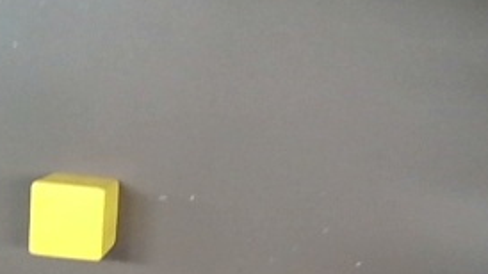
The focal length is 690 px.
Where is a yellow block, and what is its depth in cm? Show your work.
Pixel: (73, 221)
Edge pixels: (69, 257), (76, 175)
Size in pixels = √((76 − 69)² + (257 − 175)²) = 82 px
True size ≈ 5.6 cm
Distance from the camera = focal length × true size ÷ size in pixels = 690 × 5.6 ÷ 82 = 47.1 cm
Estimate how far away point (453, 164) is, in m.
0.49
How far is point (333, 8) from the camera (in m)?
0.48
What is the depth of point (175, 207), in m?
0.50
